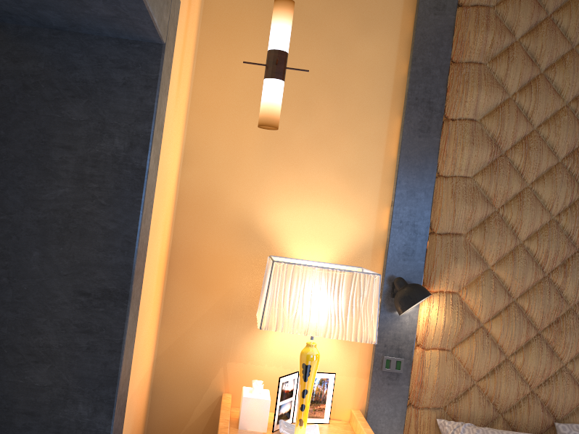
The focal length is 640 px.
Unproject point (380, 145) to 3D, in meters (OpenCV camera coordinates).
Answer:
(0.47, -0.37, 3.35)

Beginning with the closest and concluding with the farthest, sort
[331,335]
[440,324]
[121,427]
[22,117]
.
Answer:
1. [22,117]
2. [121,427]
3. [331,335]
4. [440,324]

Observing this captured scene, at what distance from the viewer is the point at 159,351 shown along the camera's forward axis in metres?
3.26

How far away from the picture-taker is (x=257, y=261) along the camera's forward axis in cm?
330

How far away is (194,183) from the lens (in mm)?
3280

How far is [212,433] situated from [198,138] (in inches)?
59.5

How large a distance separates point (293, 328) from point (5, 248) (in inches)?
48.3

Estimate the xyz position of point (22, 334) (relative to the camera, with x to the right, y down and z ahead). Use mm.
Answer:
(-846, 372, 2002)

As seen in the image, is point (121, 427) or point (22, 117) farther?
point (121, 427)

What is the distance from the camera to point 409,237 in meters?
3.30

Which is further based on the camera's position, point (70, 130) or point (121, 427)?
point (121, 427)

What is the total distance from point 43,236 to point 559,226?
2.53 meters

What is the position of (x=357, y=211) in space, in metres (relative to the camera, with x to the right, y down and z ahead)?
(0.35, -0.03, 3.34)

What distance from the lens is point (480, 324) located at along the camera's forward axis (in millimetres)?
3312

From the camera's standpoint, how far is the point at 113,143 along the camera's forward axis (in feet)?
6.64

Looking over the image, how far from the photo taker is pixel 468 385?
3.29 metres

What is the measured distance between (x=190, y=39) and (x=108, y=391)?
1698 millimetres

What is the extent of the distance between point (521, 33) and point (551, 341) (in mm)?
1570

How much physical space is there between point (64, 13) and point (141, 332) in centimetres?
134

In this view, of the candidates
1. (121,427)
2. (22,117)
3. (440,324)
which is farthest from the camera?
(440,324)

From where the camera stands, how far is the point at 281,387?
9.85ft

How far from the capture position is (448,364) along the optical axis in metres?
3.27
